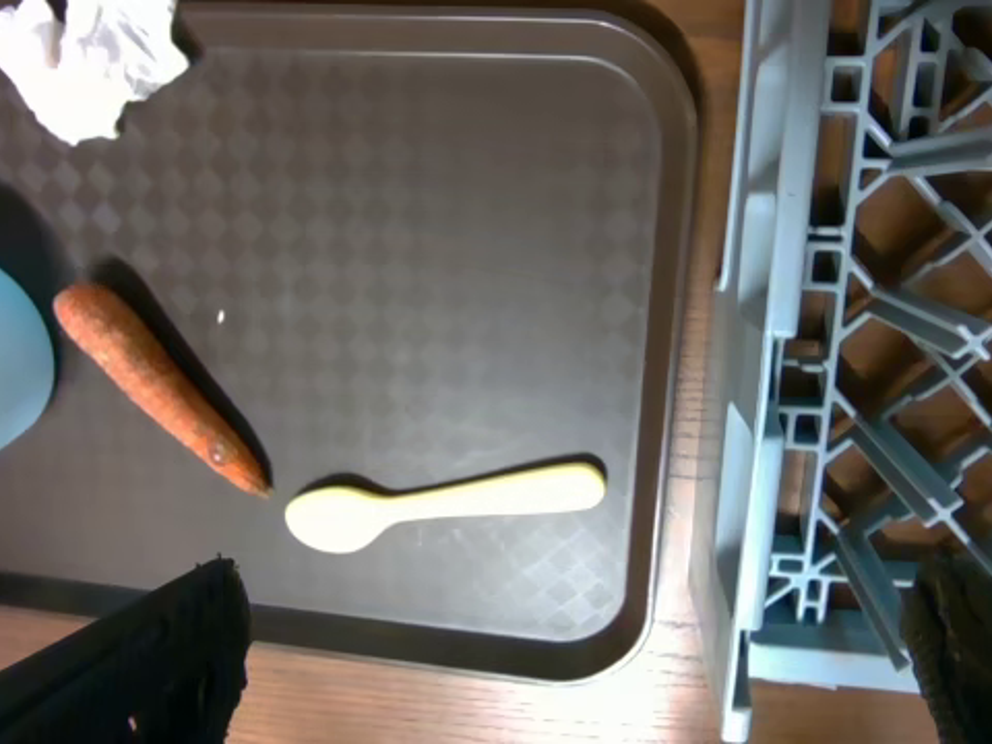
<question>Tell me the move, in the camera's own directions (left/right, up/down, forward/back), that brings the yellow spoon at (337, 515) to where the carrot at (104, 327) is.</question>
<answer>9.5 cm left; 8.9 cm up; 2.8 cm back</answer>
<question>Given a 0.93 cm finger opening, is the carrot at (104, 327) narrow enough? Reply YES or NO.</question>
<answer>NO</answer>
